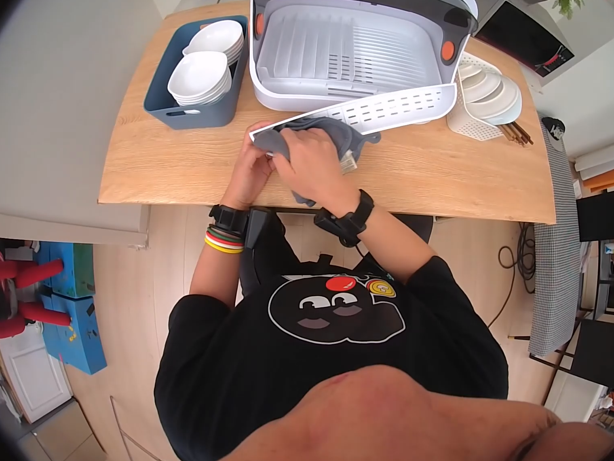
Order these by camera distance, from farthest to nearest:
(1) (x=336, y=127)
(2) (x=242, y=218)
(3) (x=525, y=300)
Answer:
(3) (x=525, y=300)
(2) (x=242, y=218)
(1) (x=336, y=127)

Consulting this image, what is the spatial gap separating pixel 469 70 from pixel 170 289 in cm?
157.0

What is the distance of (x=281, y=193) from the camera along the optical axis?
431mm

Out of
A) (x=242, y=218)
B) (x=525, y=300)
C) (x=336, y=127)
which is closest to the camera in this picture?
(x=336, y=127)

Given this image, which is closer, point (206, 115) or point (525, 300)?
point (206, 115)

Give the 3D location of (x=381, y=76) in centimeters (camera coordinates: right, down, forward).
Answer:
(14.5, -31.3, 41.7)

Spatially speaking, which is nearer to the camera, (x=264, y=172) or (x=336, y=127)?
(x=336, y=127)

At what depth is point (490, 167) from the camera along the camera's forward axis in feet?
1.46

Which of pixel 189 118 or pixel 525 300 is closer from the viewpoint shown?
pixel 189 118

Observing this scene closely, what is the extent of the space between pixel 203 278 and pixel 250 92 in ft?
1.21

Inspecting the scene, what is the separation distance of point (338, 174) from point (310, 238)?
0.88 meters

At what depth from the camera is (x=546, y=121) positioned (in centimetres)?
89.2

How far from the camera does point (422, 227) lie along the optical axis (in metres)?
0.64

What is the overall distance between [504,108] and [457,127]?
0.392ft

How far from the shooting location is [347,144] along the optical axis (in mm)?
350

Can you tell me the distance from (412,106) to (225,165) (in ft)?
1.14

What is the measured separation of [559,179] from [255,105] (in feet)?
5.14

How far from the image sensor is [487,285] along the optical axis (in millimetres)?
1276

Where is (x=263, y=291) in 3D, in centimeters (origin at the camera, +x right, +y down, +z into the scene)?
(-6.1, 8.3, 32.8)

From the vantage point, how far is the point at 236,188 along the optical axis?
1.196 feet

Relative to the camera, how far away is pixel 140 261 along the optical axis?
121.4cm

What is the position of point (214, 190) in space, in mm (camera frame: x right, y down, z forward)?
(-169, -71, 425)

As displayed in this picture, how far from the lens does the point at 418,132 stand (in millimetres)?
440
